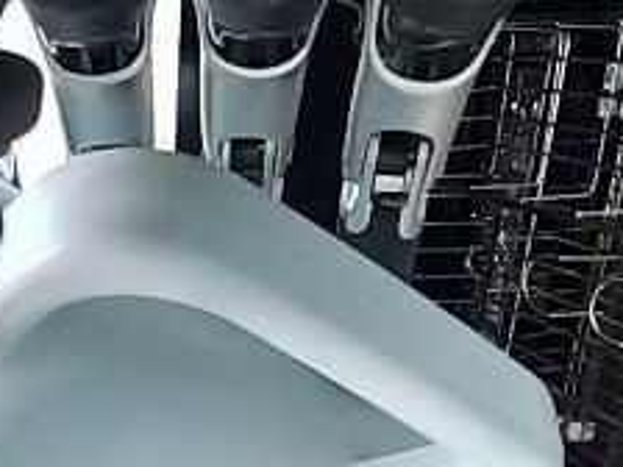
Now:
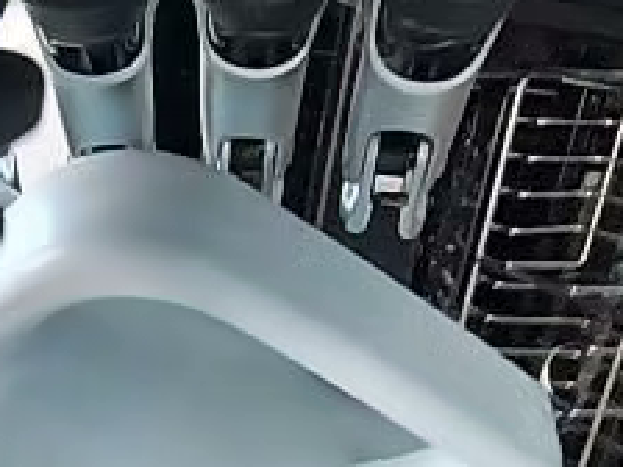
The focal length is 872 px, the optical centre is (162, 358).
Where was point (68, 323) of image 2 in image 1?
moved
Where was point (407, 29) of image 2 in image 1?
on the gripper
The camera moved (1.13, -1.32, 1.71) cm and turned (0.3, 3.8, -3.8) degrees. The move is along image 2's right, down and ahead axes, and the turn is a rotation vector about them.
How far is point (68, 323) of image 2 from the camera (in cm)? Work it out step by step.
Same point in image 1: it moved, so can't triangulate
Depth ≈ 10.9 cm
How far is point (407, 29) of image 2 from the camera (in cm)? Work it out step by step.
Same point in image 1: it moves with the camera, so can't triangulate
Depth ≈ 11.2 cm
